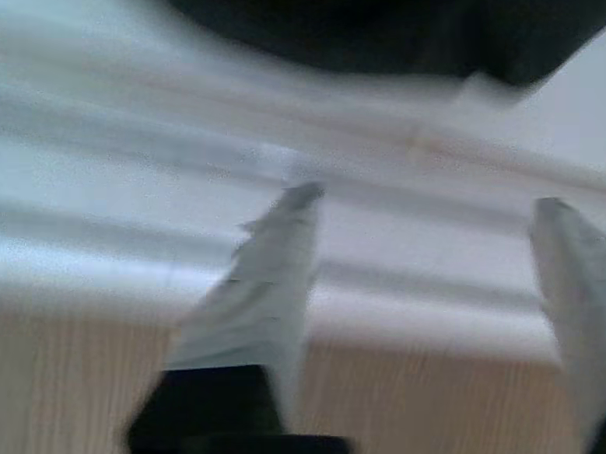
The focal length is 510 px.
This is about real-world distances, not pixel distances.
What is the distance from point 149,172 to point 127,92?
0.034m

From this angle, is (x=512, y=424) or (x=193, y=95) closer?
(x=193, y=95)

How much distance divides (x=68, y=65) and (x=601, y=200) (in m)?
0.267

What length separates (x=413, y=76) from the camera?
0.772 feet

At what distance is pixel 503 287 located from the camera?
0.259 meters

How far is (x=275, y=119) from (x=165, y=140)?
0.048 m

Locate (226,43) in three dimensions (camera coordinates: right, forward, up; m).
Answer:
(-0.032, 0.223, 0.079)

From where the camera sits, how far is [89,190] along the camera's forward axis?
0.224 metres

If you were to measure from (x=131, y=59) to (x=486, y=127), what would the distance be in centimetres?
16.5

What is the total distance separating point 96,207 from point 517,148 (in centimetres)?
20.0

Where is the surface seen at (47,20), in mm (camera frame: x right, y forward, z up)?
(-98, 212, 81)

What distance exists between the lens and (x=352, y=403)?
1.070 feet

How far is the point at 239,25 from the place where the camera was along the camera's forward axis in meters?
0.222

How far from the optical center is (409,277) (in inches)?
9.86

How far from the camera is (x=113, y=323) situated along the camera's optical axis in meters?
0.298

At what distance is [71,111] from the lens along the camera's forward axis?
0.219m

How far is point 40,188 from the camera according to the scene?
221 mm

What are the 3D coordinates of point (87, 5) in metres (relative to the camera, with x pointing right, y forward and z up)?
(-0.084, 0.213, 0.088)

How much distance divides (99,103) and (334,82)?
0.099 meters

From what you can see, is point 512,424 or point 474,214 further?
point 512,424
